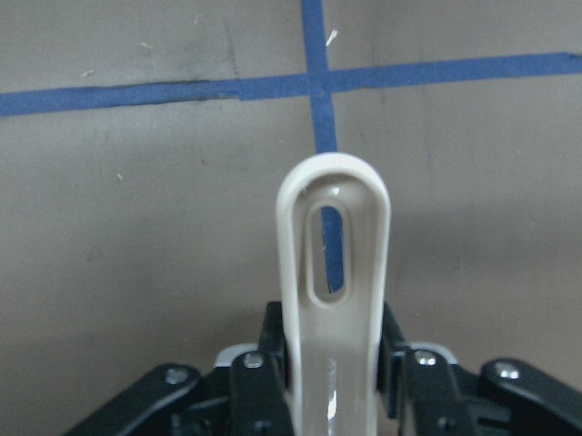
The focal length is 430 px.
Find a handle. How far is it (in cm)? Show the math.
Pixel: (332, 331)
Edge pixels: (283, 294), (383, 294)
Apparent size = 383 − 283 = 100 px
Physical size ≈ 3.3 cm
Depth = focal length × physical size / apparent size = 430 × 3.3 / 100 = 14.2 cm
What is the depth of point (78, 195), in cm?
19.7
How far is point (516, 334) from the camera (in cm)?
21.8
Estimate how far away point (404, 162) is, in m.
0.205
